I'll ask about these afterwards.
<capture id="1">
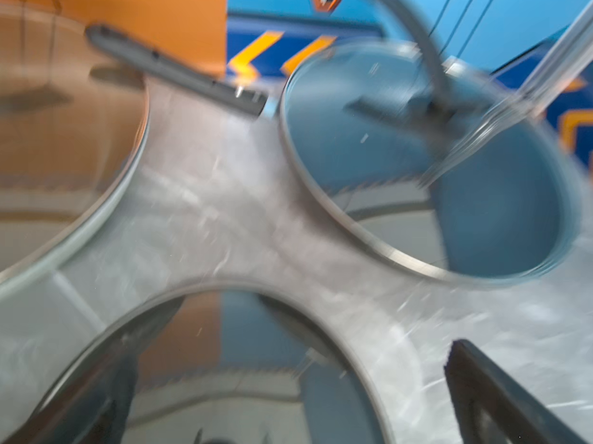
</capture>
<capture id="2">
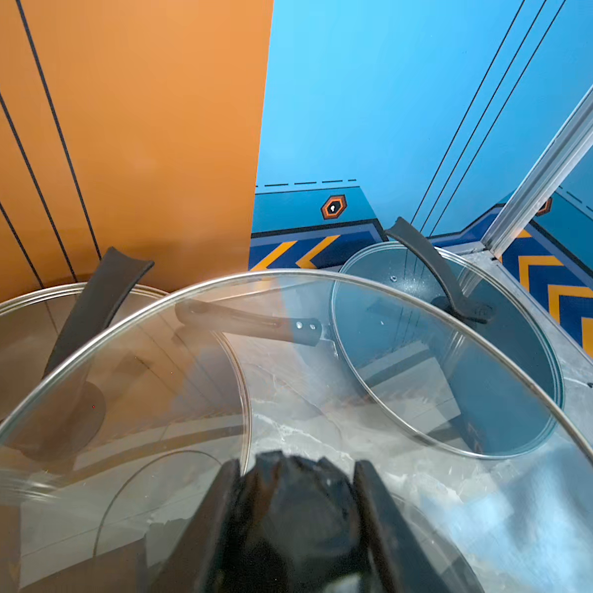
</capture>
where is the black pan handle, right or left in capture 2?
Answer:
right
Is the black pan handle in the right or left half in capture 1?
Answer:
left
